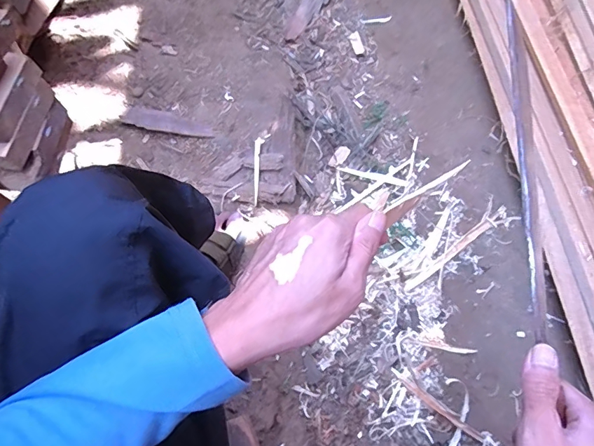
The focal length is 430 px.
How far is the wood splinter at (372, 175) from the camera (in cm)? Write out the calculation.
Edges: (337, 167), (407, 183)
True size ≈ 16.0 cm
Size in the image = √((407 - 337)² + (183 - 167)²) = 72 px
Depth = focal length × true size / size in the image = 430 × 16.0 / 72 = 95.6 cm
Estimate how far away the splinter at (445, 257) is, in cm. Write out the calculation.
Edges: (405, 290), (489, 221)
True size ≈ 21.4 cm
Size in the image = √((489 - 405)² + (290 - 221)²) = 109 px
Depth = focal length × true size / size in the image = 430 × 21.4 / 109 = 84.4 cm
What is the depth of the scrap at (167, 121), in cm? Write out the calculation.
Edges: (123, 113), (214, 133)
True size ≈ 19.7 cm
Size in the image = √((214 - 123)² + (133 - 113)²) = 93 px
Depth = focal length × true size / size in the image = 430 × 19.7 / 93 = 91.1 cm
